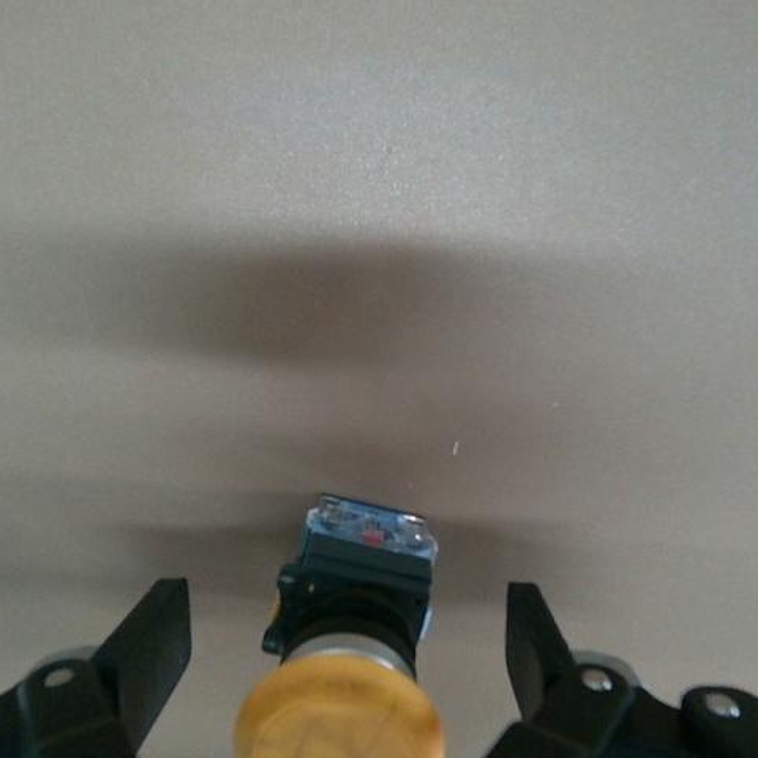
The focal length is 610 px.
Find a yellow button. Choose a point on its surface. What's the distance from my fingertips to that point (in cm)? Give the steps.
Where the fingertips would meet: at (353, 603), depth ≈ 16.4 cm
Yellow button: at (345, 719), depth ≈ 10.5 cm
Ahead = object depth - fingertip depth = 10.5 - 16.4 = -5.9 cm
Right of the fingertips ≈ 0.2 cm
Down from the fingertips ≈ -0.1 cm
Straight-line distance = sqrt(ahead^2 + right^2 + down^2) = sqrt((-5.9)^2 + 0.2^2 + (-0.1)^2) = 5.9 cm
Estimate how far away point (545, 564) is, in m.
0.19
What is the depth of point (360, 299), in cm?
16.7
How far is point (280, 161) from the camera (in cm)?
15.8
